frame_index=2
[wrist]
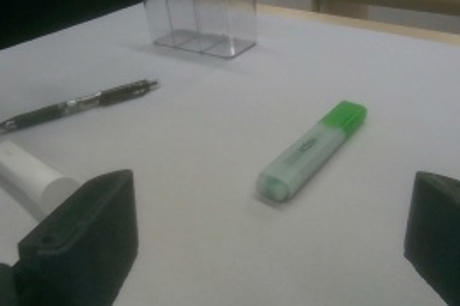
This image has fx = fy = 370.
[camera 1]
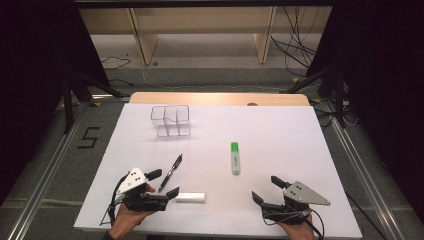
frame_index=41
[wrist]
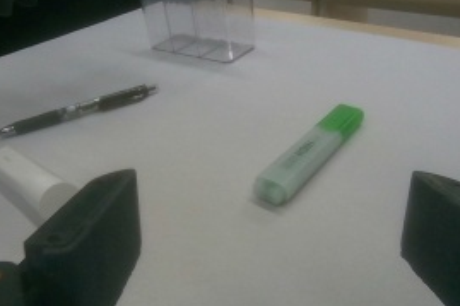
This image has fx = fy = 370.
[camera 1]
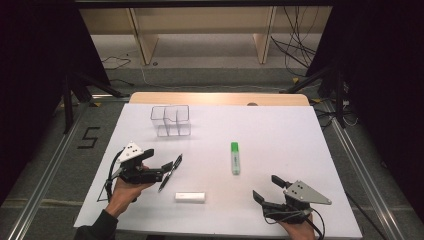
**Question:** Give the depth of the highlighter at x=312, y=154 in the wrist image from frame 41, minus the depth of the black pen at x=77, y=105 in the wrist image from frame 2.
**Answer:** -9 centimeters

